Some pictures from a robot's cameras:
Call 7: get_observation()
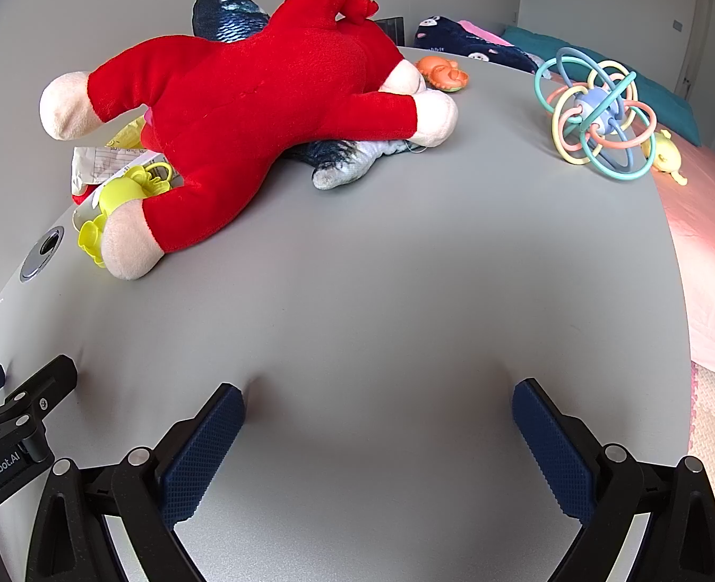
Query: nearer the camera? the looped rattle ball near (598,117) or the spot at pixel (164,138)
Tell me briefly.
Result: The spot at pixel (164,138), by the look of it.
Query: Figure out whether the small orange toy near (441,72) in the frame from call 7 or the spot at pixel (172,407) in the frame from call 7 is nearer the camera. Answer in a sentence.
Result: The spot at pixel (172,407) in the frame from call 7 is closest.
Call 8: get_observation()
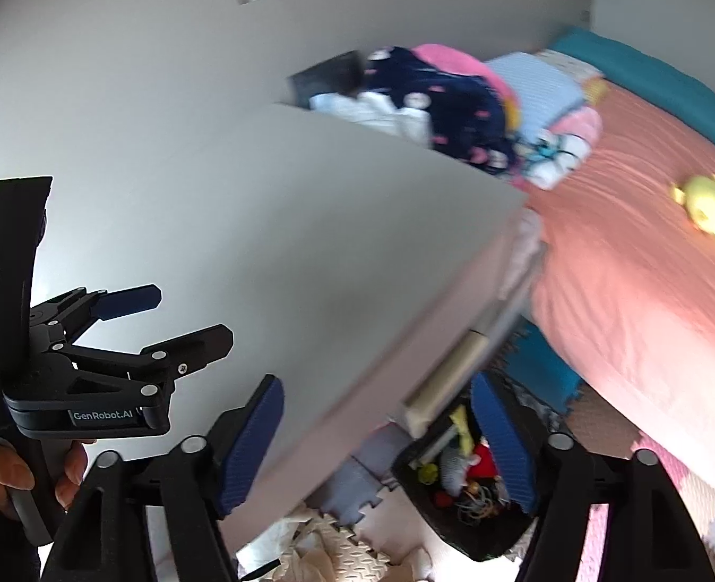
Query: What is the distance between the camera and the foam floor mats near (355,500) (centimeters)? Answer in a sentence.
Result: It's about 81.1 cm away.
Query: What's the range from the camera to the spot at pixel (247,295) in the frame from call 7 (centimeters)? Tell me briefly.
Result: Roughly 14.0 cm.
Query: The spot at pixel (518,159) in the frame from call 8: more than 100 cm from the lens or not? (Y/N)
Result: N
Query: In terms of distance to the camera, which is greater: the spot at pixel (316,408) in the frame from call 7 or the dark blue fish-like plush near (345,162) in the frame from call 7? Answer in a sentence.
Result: The dark blue fish-like plush near (345,162) in the frame from call 7 is further.
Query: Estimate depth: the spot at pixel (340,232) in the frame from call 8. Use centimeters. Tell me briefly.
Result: Looks like 31.6 cm.
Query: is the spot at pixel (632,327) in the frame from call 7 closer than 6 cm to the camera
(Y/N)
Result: N
